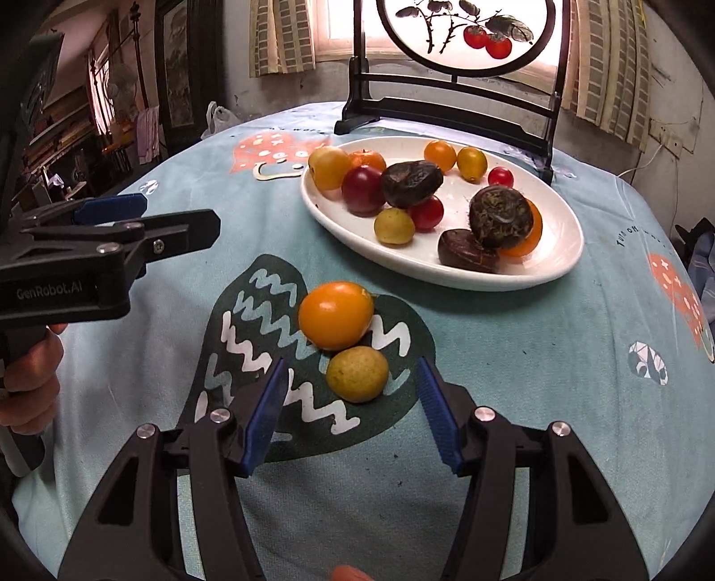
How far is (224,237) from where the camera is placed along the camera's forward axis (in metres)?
0.214

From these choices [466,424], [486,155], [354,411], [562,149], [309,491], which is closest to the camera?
[466,424]

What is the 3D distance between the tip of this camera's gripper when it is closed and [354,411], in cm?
2.2

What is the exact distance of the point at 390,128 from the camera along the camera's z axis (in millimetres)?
415

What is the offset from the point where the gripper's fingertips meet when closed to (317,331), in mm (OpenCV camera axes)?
(-19, -18, 2)

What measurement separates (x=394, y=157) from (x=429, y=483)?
31.2cm

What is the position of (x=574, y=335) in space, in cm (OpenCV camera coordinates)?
(14.7, 2.9, 13.8)

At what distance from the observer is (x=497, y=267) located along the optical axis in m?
0.149

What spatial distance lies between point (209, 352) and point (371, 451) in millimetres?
106

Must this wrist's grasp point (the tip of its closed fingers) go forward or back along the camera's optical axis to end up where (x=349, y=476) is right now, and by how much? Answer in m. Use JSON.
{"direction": "back", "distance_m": 0.028}

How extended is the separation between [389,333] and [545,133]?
41.9 cm

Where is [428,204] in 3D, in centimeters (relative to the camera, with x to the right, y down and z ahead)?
(5.3, -6.3, 18.6)

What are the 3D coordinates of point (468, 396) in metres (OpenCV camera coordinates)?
(0.040, 0.037, 0.086)

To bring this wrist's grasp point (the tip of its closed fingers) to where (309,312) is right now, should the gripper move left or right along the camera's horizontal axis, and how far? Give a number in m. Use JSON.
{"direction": "left", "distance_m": 0.023}

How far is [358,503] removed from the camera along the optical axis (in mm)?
93

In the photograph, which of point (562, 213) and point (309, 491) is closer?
point (309, 491)

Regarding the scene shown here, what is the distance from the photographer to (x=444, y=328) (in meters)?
0.154

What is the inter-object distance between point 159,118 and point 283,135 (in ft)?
5.682

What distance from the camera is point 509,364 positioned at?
0.435 feet

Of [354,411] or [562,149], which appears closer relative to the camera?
[354,411]

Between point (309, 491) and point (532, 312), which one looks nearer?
point (309, 491)

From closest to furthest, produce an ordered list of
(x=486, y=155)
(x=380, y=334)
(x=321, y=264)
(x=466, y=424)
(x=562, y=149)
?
(x=466, y=424) < (x=380, y=334) < (x=321, y=264) < (x=486, y=155) < (x=562, y=149)

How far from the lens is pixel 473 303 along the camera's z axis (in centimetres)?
16.5

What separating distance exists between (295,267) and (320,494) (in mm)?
140

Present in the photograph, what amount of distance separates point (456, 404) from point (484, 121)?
44.4 centimetres

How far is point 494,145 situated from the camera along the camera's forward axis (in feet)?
1.304

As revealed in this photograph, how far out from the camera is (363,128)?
412mm
